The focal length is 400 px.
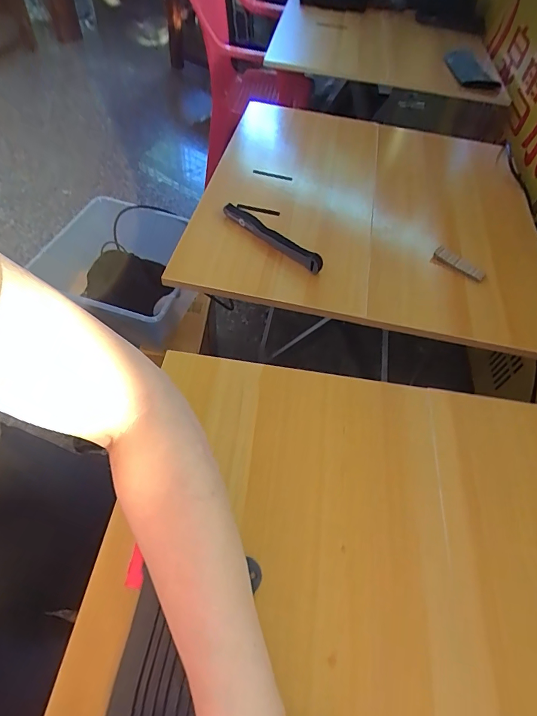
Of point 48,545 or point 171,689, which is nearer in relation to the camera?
point 171,689

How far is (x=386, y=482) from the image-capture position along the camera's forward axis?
39.4 cm

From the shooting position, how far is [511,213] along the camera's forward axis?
1.112m

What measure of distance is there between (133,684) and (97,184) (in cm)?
169.3

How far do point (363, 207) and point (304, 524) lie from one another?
1.035 m

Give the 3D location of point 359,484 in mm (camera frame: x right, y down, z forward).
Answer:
(87, 122, 388)

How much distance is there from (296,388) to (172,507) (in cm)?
21.6

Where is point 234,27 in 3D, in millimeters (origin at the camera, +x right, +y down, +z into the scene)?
(-137, -1321, 1608)

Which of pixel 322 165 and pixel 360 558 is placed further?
pixel 322 165

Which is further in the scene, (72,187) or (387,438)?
(72,187)

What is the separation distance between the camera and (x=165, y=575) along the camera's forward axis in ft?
0.802

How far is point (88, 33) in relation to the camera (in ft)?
6.702

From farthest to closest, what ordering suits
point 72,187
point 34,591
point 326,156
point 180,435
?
point 72,187 > point 326,156 > point 34,591 > point 180,435

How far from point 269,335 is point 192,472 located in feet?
3.338

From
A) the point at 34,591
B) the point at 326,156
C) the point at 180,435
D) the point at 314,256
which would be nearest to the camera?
the point at 180,435

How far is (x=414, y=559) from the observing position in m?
0.355

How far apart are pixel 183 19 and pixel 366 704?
238.5 cm

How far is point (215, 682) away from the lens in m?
0.222

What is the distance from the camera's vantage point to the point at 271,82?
4.396ft

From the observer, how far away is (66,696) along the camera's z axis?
277 millimetres

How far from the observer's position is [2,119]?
1.613 metres

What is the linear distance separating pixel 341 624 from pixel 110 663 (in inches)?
6.86

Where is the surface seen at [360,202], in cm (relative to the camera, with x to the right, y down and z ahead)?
(26.7, -45.0, 116.5)
